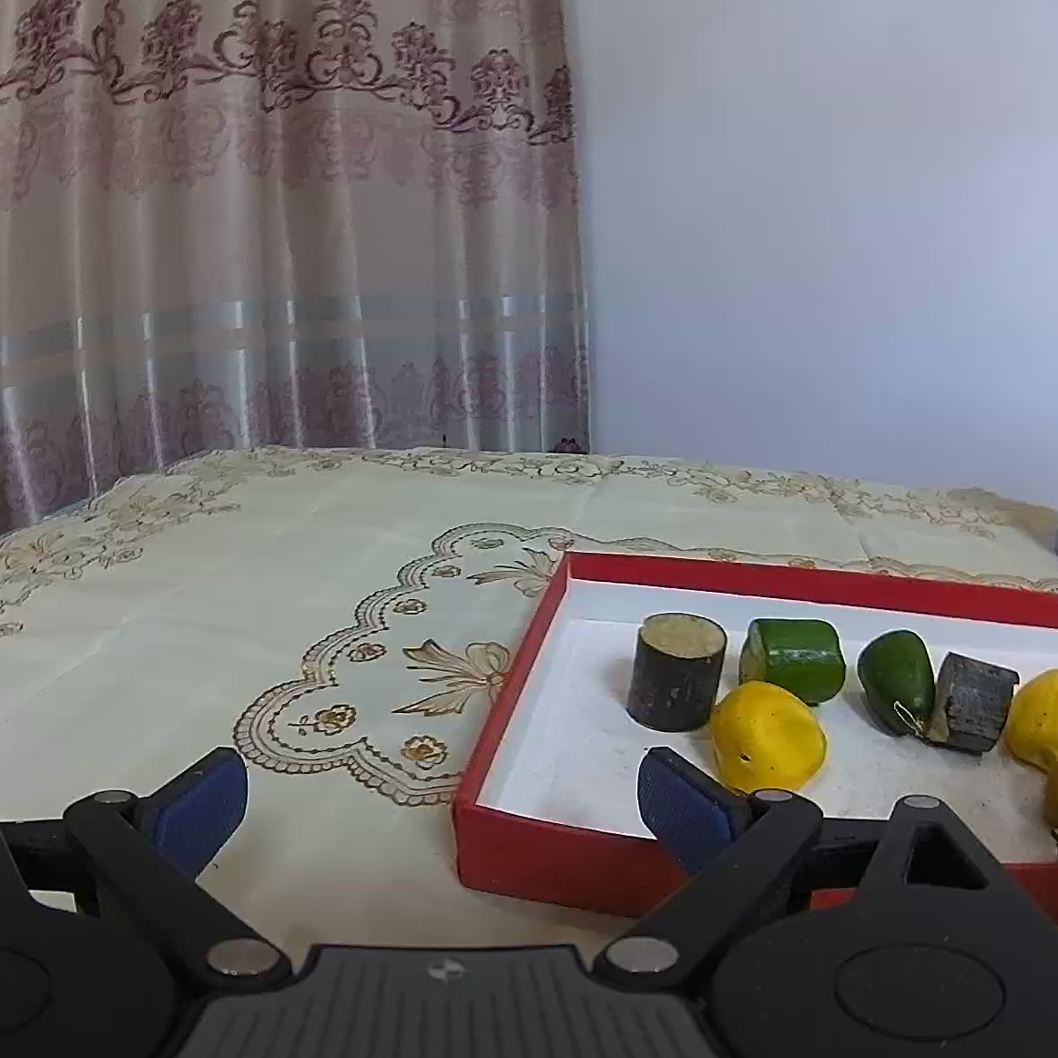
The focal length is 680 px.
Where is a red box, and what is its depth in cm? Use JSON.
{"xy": [513, 716], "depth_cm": 23.5}
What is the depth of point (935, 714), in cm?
21.2
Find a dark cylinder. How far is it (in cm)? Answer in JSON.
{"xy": [678, 671], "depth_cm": 23.5}
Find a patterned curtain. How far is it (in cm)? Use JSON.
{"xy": [131, 259], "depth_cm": 77.5}
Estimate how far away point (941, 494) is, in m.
0.536
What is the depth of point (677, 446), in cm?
129.0
